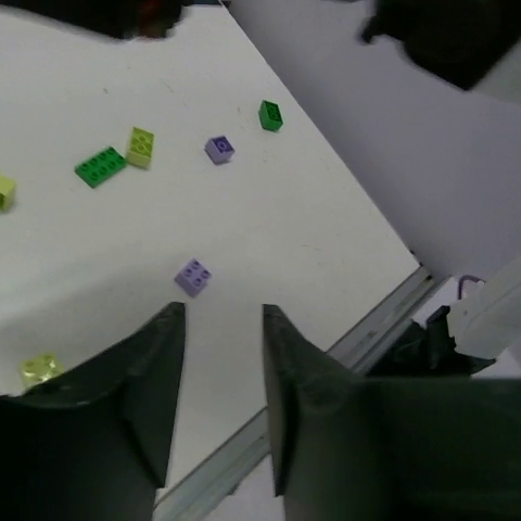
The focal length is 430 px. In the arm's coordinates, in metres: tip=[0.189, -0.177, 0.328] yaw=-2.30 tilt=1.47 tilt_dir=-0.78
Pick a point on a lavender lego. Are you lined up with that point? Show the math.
Lavender lego: at (192, 275)
Spot straight below the gripper: (56, 448)
Gap right in the image ≈ 0.108 m
Gap up in the image ≈ 0.204 m
Image right, in the arm's axes = (cos(yaw), sin(yaw)) = (cos(-2.30), sin(-2.30)) = (-0.666, -0.746)
Image up, in the arm's axes = (-sin(yaw), cos(yaw)) = (0.746, -0.666)
Move = gap right * image right + gap up * image up = 0.108 * (-0.666, -0.746) + 0.204 * (0.746, -0.666) = (0.080, -0.216) m
Goal = tip + move = (0.189, -0.177) + (0.080, -0.216) = (0.269, -0.393) m
Length of the move = sqrt(0.080^2 + (-0.216)^2) = 0.230 m
Lined up (within 0.02 m)? 0.230 >= 0.02, so no
